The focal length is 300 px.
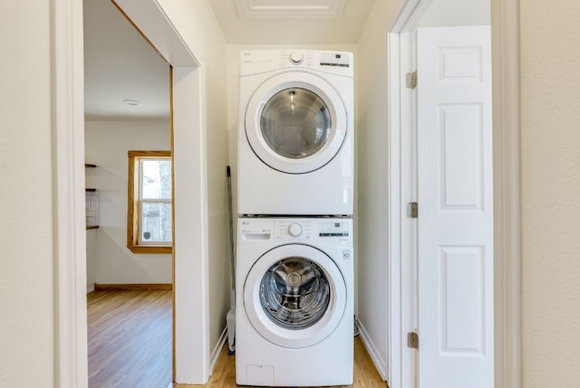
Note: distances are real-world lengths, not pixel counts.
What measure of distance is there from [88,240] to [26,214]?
406 centimetres

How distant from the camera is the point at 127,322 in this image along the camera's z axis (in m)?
2.88

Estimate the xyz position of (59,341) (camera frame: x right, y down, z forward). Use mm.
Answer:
(-517, 333, 670)

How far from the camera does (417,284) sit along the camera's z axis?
1.61 meters

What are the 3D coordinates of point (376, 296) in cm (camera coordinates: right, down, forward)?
(56, 66, 191)

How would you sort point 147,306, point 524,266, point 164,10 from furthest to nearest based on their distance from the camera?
point 147,306
point 164,10
point 524,266

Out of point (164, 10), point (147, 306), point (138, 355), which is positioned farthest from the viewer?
point (147, 306)

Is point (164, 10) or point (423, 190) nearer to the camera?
point (164, 10)

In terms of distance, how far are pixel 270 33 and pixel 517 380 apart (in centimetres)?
244

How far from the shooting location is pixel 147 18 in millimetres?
1247

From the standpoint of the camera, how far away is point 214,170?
6.66 ft

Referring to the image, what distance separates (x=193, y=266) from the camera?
1.68m

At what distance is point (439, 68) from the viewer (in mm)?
1617

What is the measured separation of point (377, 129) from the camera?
6.16ft

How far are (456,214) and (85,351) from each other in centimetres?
168

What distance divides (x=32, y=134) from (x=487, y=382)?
219 cm

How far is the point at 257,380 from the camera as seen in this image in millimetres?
1663

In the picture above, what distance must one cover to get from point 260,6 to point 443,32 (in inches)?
45.4

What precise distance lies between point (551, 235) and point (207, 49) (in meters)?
1.94

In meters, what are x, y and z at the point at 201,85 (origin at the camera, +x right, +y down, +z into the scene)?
(-0.51, -0.63, 1.72)

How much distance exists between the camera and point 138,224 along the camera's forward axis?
4.26 metres

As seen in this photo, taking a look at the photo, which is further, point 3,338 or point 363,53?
point 363,53
